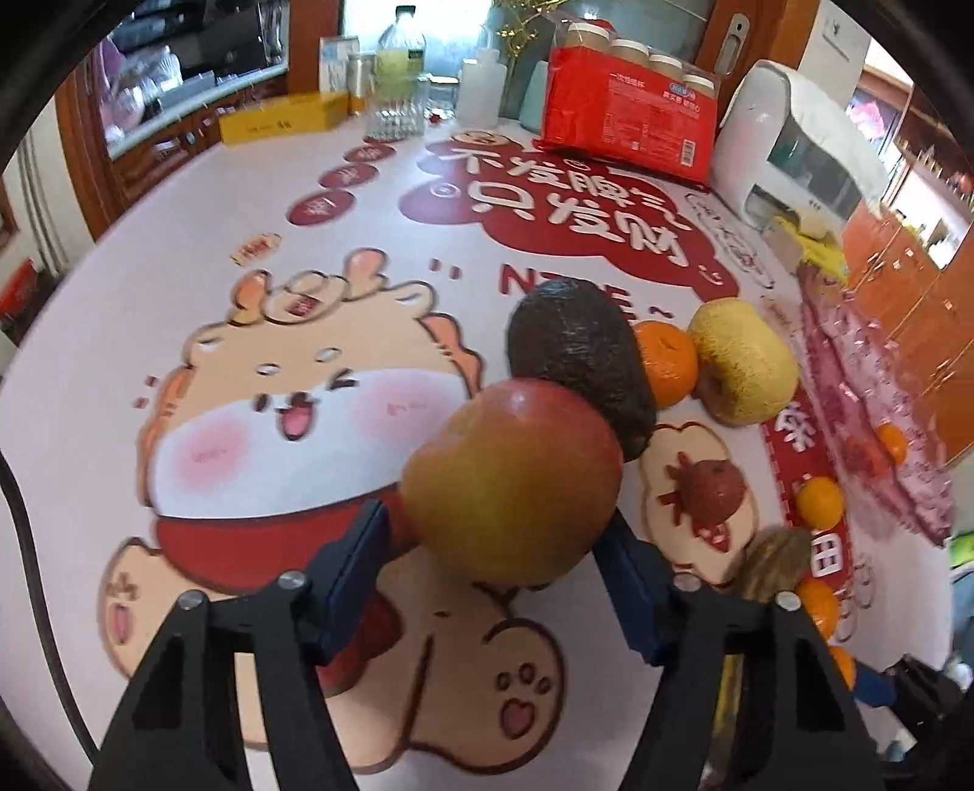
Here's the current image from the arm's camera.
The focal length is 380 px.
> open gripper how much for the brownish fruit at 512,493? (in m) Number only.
0.060
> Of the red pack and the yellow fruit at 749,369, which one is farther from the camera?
red pack
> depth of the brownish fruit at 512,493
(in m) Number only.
0.089
